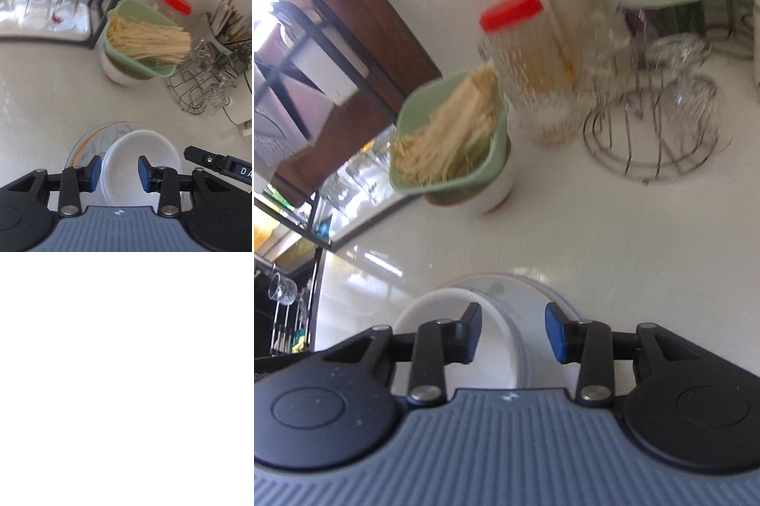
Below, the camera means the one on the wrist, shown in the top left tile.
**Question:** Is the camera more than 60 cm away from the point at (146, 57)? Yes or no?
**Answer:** No.

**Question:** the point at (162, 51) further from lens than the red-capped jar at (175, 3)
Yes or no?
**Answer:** No.

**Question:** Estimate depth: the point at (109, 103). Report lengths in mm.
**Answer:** About 313 mm.

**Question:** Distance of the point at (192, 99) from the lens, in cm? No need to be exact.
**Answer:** About 45 cm.

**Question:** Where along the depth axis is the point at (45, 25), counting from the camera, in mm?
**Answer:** About 285 mm.

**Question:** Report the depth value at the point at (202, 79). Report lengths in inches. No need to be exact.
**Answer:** About 21 in.

